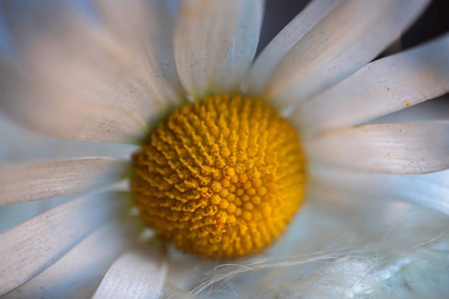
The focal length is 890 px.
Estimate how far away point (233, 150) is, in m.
0.078
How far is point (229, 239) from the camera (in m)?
0.081
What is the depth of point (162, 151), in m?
0.080
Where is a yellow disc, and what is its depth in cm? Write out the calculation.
Location: (221, 176)
Edge pixels: (137, 204), (300, 149)
Apparent size = √((300 − 137)² + (204 − 149)²) = 172 px
Physical size ≈ 1.6 cm
Depth = focal length × physical size ÷ apparent size = 890 × 1.6 ÷ 172 = 8.3 cm
